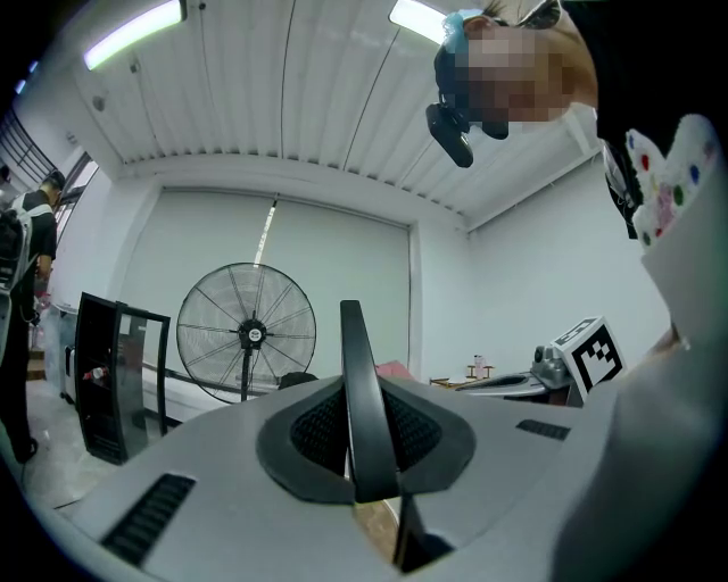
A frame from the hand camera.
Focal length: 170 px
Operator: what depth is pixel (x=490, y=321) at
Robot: ~1847 mm
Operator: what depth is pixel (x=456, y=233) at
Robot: ~2236 mm
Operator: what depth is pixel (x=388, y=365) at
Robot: ~1560 mm
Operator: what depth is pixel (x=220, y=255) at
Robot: ~1456 mm
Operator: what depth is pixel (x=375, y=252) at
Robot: ~1979 mm
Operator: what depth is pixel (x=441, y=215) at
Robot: ~2135 mm
